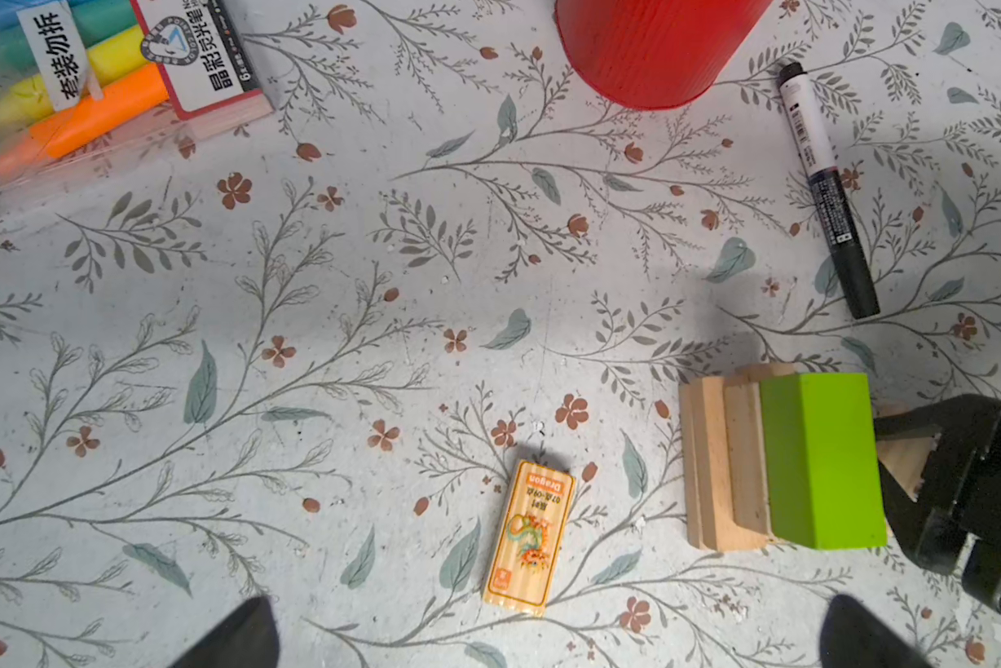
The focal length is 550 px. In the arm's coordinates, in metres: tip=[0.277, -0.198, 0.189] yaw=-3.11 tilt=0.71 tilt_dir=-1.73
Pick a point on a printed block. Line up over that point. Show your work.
Printed block: pixel (528, 537)
Going straight down, the gripper lands at: (484, 517)
Offset right in the picture ≈ 0.020 m
Offset up in the picture ≈ -0.007 m
Picture right, in the arm's axes = (cos(yaw), sin(yaw)) = (cos(-3.11), sin(-3.11)) = (-1.000, -0.032)
Picture up, in the arm's axes = (-sin(yaw), cos(yaw)) = (0.032, -1.000)
Move = offset right × picture right + offset up × picture up = 0.020 × (-1.000, -0.032) + (-0.007) × (0.032, -1.000) = (-0.020, 0.006) m
Target = tip + move = (0.277, -0.198) + (-0.020, 0.006) = (0.257, -0.192) m
Distance to move = √((-0.020)² + 0.006²) = 0.021 m
Lined up before the move (within 0.02 m)? 0.021 ≥ 0.02, so no
